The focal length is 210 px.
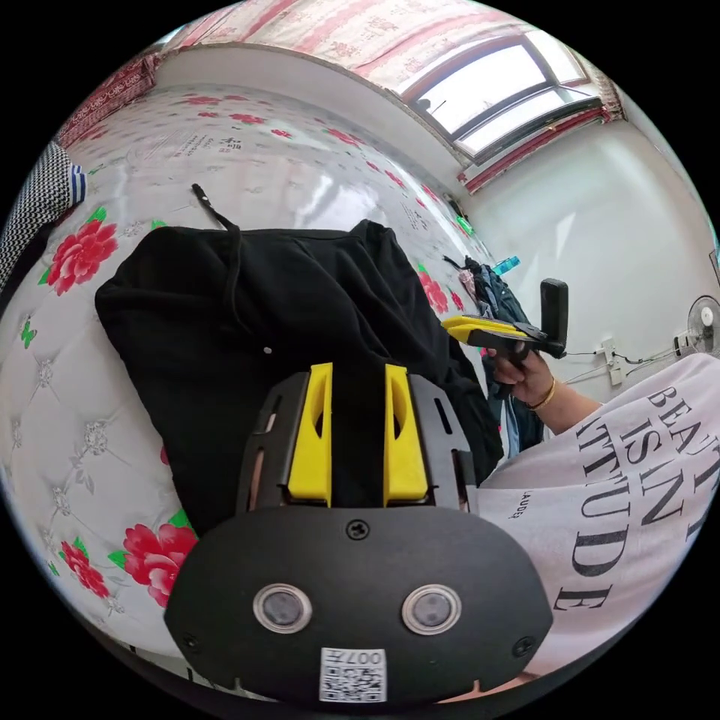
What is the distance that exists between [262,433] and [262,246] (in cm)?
20.7

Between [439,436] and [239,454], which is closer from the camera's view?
[439,436]

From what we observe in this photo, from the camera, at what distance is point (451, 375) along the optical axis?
13.10 inches

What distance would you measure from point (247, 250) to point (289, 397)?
173 millimetres

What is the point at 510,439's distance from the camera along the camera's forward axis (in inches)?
20.49

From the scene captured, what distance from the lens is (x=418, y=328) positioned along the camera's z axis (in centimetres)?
31.1

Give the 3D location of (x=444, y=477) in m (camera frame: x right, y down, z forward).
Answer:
(0.028, 0.038, 0.064)

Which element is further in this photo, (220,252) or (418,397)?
(220,252)

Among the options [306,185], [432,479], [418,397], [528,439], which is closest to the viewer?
[432,479]

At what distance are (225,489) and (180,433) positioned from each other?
5.4 cm

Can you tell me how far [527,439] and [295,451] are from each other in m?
0.763

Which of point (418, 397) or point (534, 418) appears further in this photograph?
point (534, 418)

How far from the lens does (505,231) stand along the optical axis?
3.797ft

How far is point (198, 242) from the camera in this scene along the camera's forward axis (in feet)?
0.467

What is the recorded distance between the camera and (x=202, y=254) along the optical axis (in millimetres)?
146

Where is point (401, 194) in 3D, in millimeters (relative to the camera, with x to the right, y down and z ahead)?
(155, -675, 662)

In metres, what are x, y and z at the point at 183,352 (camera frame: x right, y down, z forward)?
(-0.144, -0.011, 0.134)

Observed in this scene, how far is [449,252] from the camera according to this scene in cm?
71.7

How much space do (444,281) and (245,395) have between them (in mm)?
598

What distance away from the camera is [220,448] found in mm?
134

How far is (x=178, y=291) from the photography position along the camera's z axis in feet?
0.460

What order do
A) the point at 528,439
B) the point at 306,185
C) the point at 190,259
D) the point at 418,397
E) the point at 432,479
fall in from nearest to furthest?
1. the point at 432,479
2. the point at 418,397
3. the point at 190,259
4. the point at 306,185
5. the point at 528,439
